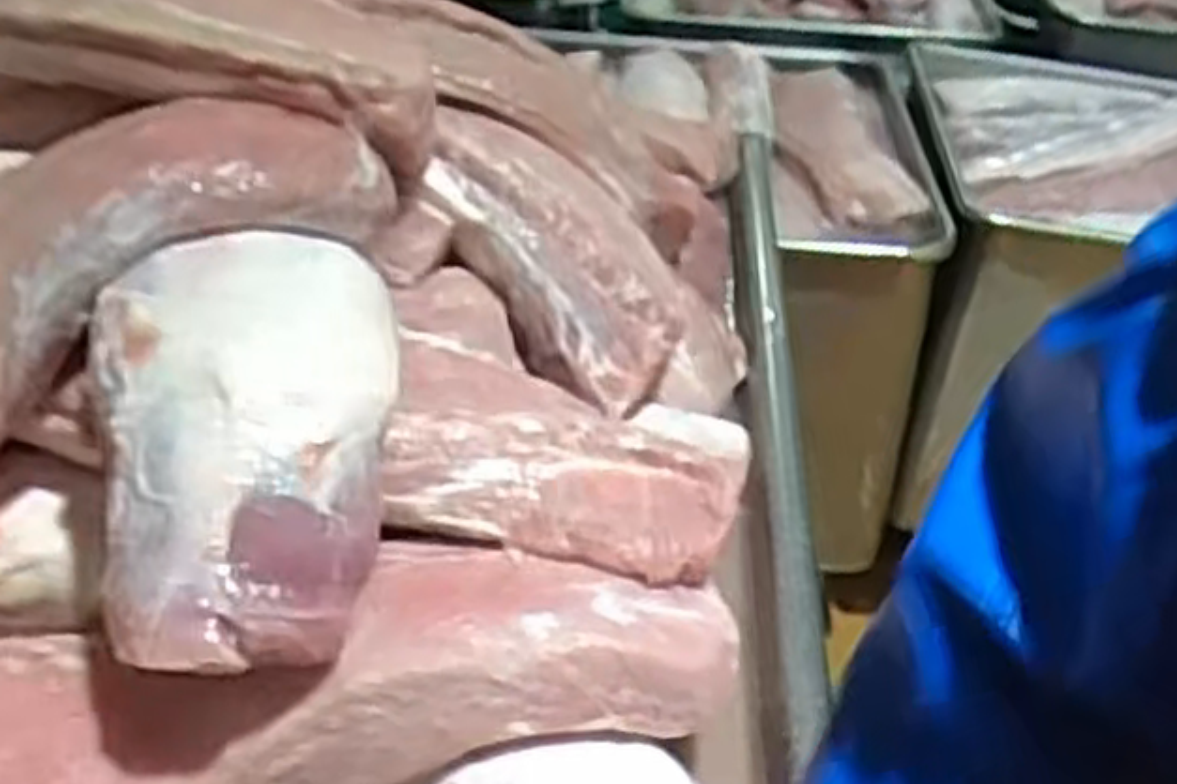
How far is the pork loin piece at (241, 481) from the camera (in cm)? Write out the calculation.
Edge pixels: (241, 231), (241, 672)
True size ≈ 20.5 cm
Size in pixels = 672 - 231 = 441 px
Focal length ≈ 1340 px
Distance from the camera = focal length · true size / size in pixels = 1340 · 20.5 / 441 = 62.3 cm
